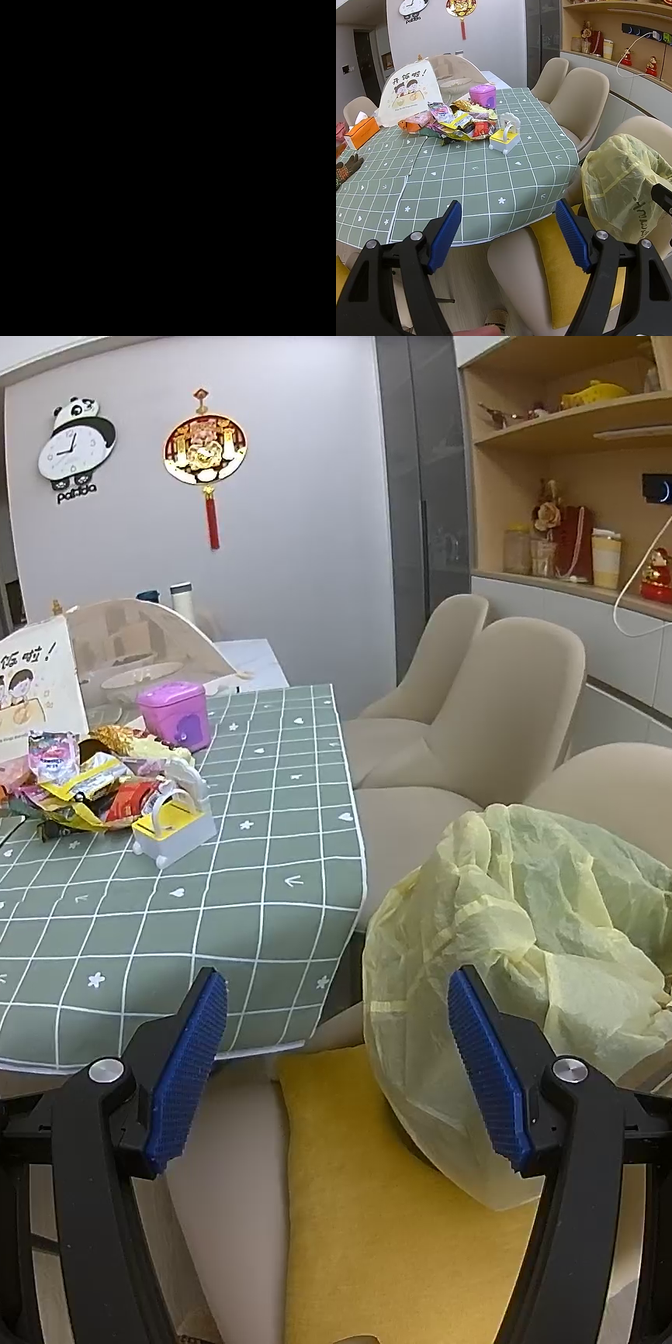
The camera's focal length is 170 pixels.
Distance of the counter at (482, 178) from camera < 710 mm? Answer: Yes.
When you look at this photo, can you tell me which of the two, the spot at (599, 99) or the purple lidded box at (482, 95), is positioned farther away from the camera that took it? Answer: The spot at (599, 99).
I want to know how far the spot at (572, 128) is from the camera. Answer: 1075 mm.
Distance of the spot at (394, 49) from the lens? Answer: 1378 mm.
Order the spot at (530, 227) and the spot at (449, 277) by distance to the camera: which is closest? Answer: The spot at (530, 227).
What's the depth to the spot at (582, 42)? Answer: 1032 mm.
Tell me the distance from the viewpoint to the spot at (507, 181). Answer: 343 mm.
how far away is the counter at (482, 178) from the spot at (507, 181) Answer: 55 mm.
